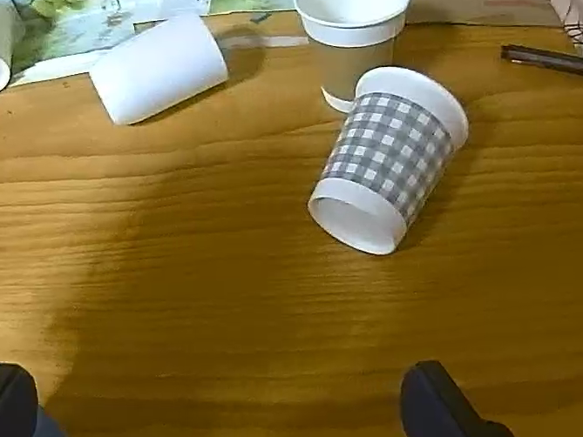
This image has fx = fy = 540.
### Suppose the plain white cup near <161, 80> is pushed on its right side, camera view. Does it slide toward the brown-sleeved paper cup near <349, 28>?
No

### Which would a vertical shutter slit moving right-to-left across the frame expose first, the brown-sleeved paper cup near <349, 28> or the plain white cup near <161, 80>?
The brown-sleeved paper cup

